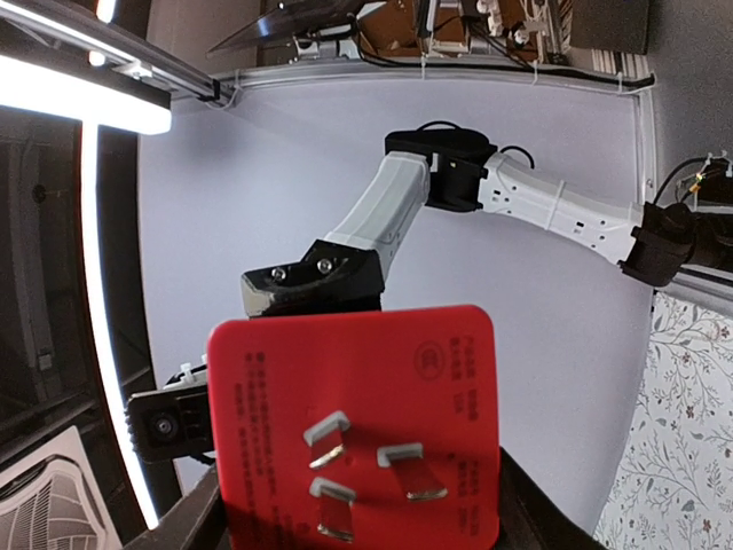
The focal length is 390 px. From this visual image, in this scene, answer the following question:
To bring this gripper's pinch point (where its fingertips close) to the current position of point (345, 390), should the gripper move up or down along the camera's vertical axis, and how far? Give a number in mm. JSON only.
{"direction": "up", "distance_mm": 29}

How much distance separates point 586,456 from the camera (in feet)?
2.065

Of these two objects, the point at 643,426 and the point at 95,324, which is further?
the point at 95,324

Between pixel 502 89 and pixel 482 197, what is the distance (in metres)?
0.258

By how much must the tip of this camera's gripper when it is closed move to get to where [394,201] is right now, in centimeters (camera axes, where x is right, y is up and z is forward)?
(3.2, 12.2, 30.1)

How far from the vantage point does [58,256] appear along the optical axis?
1778 mm

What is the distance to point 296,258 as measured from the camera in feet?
2.128

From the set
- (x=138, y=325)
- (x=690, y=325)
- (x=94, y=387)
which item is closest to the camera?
(x=690, y=325)

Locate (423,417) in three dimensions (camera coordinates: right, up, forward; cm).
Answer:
(1.2, -3.0, 7.5)

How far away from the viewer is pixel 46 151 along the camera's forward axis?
1.601 m

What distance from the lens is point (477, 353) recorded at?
0.078 meters

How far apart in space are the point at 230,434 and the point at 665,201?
2.105 feet

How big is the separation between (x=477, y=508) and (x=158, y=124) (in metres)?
0.581

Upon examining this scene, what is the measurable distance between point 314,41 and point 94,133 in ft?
5.451

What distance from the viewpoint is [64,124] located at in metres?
1.692

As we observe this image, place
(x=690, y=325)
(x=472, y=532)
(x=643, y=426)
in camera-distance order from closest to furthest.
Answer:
(x=472, y=532) → (x=690, y=325) → (x=643, y=426)

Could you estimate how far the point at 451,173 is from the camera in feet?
1.451

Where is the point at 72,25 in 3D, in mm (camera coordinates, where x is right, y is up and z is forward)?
(-281, 236, 255)

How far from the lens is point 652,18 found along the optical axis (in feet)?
1.361

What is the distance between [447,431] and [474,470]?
0.012m

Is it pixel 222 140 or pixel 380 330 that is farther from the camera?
pixel 222 140

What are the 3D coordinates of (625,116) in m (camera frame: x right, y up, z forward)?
(0.456, 0.265, 0.538)

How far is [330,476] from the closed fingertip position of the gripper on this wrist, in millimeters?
25

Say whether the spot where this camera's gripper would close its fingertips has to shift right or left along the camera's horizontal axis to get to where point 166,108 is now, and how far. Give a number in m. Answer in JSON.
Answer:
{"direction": "left", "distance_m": 0.275}

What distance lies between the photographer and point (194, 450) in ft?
0.557

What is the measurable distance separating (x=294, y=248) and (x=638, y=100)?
65.4cm
